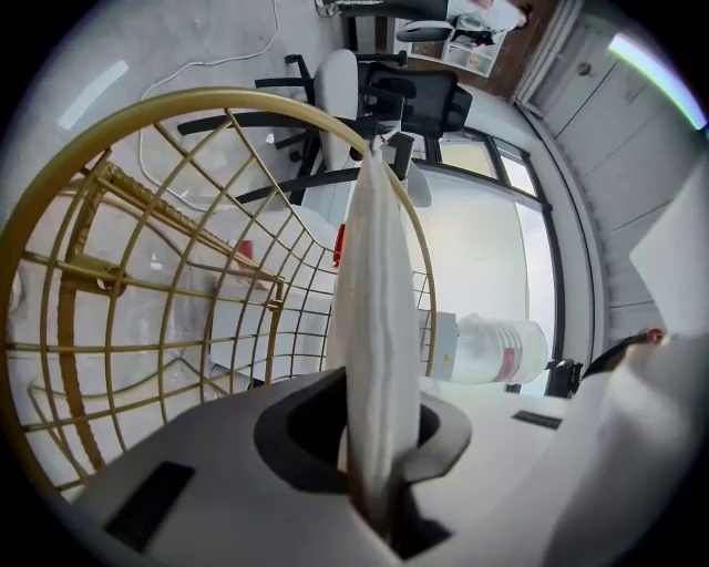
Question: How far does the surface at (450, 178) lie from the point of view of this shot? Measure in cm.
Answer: 128.7 cm

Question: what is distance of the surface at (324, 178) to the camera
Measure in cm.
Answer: 39.4 cm

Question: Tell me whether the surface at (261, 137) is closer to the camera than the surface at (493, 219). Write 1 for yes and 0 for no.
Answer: 1

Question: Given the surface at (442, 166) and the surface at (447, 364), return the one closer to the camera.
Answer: the surface at (447, 364)

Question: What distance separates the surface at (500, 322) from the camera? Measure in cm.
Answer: 49.5 cm

